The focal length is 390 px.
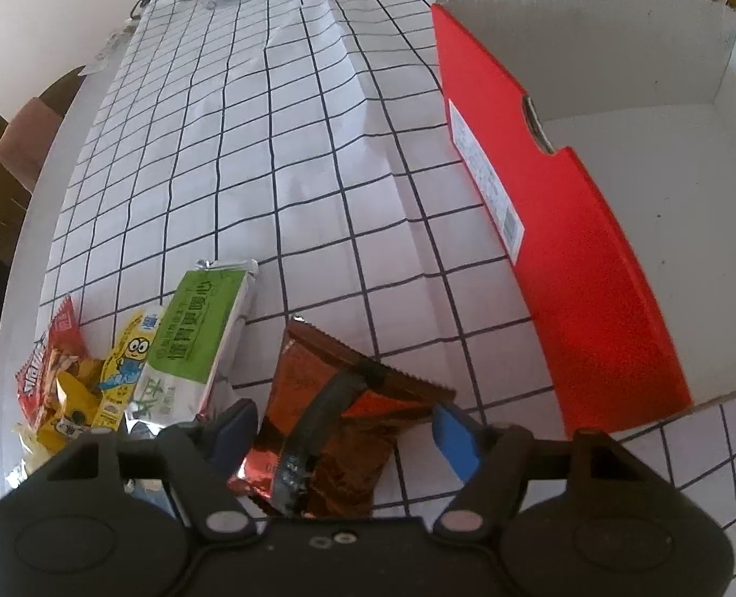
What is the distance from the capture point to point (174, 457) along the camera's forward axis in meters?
0.072

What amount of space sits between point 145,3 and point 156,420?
0.848 m

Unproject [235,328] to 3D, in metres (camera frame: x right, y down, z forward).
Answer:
(-0.070, 0.016, 0.202)

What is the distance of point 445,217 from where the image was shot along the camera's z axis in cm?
23.2

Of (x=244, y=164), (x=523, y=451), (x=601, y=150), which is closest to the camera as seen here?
(x=523, y=451)

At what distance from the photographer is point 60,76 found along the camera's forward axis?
69.7 centimetres

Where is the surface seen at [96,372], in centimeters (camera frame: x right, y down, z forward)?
(-18.2, 4.8, 21.9)

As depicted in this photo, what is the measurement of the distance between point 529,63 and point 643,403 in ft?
0.673

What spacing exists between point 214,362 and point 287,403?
57 millimetres

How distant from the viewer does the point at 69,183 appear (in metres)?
0.361

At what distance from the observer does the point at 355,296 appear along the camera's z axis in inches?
8.75

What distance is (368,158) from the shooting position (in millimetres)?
257

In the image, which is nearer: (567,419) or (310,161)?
(567,419)

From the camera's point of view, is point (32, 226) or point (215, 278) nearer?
point (215, 278)

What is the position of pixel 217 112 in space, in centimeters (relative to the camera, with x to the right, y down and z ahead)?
(-14.0, -17.8, 32.8)

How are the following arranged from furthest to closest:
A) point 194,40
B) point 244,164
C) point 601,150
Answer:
point 194,40 > point 244,164 > point 601,150

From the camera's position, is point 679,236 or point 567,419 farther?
point 679,236

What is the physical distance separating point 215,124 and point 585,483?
1.217ft

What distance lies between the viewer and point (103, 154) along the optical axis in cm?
35.9

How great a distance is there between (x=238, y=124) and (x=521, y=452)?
333 mm

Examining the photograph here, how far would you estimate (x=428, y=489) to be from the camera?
0.569 feet

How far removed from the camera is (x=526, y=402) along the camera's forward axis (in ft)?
0.594

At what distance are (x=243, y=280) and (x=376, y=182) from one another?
0.105 m
